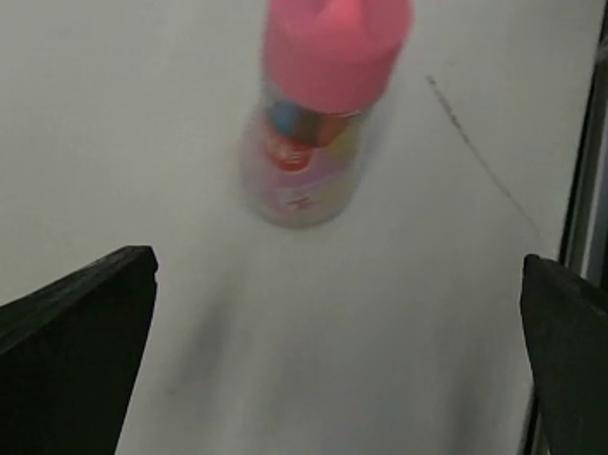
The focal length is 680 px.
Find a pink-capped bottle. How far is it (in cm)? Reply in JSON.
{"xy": [339, 2], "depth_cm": 18.0}
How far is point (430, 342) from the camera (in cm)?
28.1
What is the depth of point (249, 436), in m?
0.25
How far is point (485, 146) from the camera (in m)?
0.33
